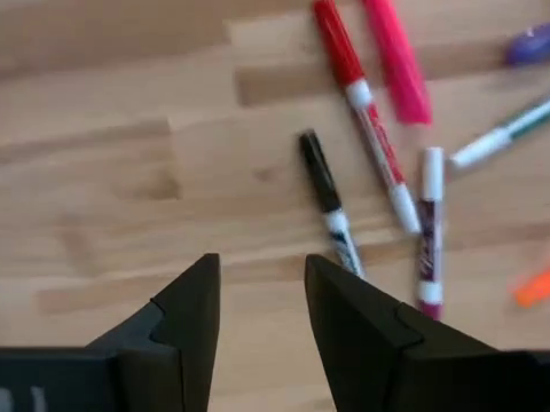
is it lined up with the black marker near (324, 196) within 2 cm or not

no

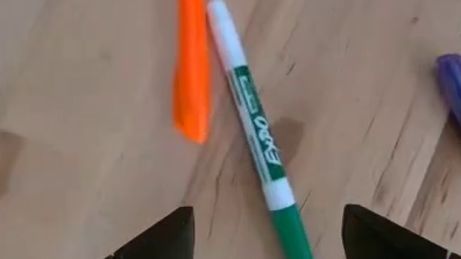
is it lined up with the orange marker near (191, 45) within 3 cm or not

no

